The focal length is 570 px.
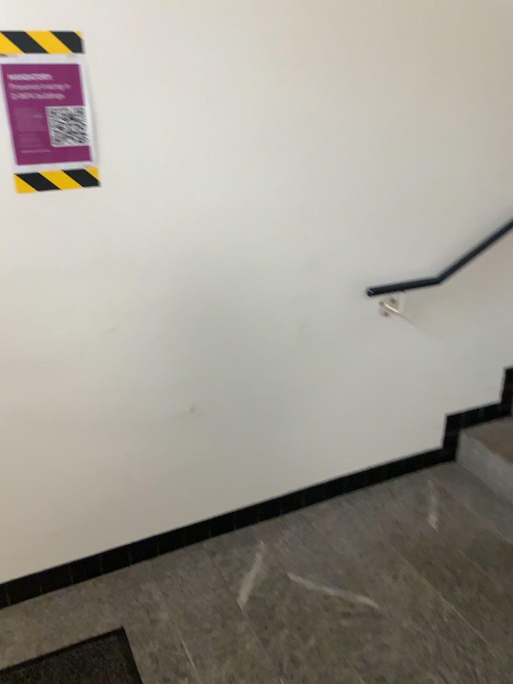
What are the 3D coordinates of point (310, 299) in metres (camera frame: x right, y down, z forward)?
(0.19, -0.12, 1.96)

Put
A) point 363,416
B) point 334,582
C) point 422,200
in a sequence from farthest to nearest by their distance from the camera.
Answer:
point 363,416 > point 422,200 > point 334,582

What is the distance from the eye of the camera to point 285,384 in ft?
6.69

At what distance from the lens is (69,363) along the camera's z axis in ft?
5.45

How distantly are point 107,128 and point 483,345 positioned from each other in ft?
5.70

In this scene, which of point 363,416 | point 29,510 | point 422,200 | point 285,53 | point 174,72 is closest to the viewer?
point 174,72

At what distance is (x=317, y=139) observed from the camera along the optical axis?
177 centimetres

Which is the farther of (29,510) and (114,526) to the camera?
(114,526)

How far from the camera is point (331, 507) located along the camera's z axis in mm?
2254

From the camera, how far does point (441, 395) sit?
242 cm

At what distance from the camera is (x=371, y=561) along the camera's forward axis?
6.53 ft

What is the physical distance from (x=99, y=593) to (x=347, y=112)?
5.68 feet

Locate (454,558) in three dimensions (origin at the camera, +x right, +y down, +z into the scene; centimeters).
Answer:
(69, 78, 199)

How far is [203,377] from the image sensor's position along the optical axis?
187cm

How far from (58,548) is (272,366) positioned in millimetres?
916

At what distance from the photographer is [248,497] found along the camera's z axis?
7.01 feet

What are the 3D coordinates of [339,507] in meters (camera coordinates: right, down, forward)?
(0.33, 0.68, 2.25)

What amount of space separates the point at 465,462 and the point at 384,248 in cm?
107

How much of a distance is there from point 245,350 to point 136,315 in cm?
40

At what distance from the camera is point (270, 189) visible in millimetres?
1759

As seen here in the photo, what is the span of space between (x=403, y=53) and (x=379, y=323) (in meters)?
0.91

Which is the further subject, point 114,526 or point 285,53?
point 114,526
